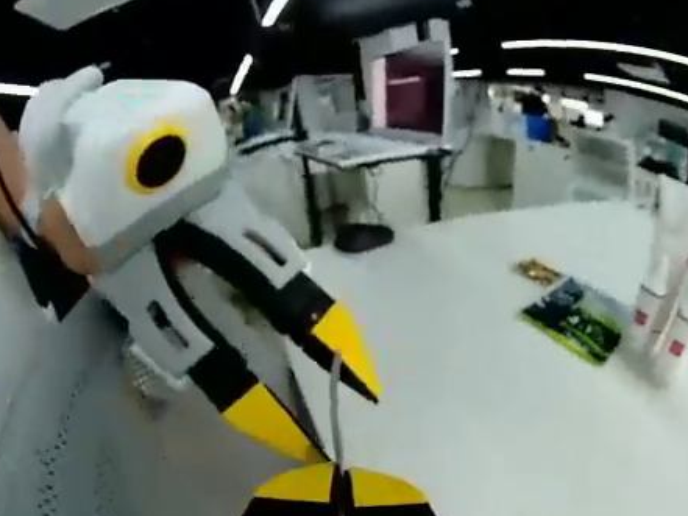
Please compare the surface at column 175, row 116 and the surface at column 309, row 392 and say which is nearer to the camera.
The surface at column 175, row 116.
So how far away from us is the surface at column 431, row 77 in this picture? No need to be exact.
0.62 m.
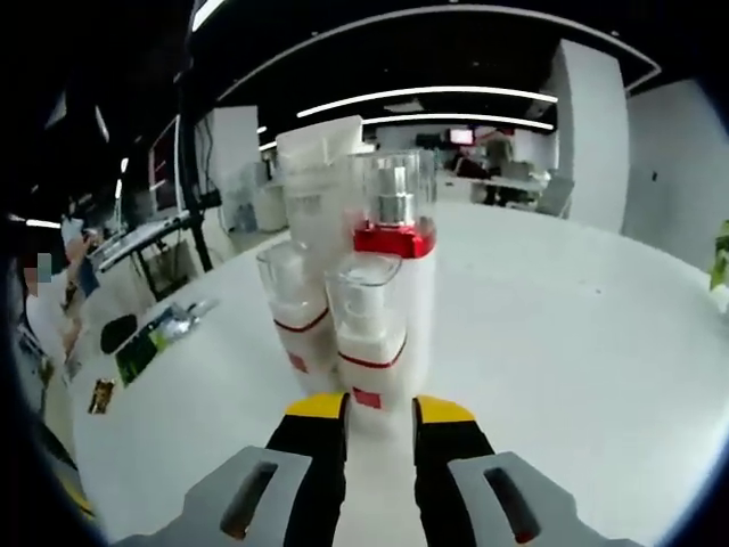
Please compare the white tabletop at column 570, row 342 and the pale tube at column 313, row 182 and say which is nearer to the camera.
The pale tube.
So how far away from us is the surface at column 368, row 383 in this picture? No need to be exact.
0.11 m.
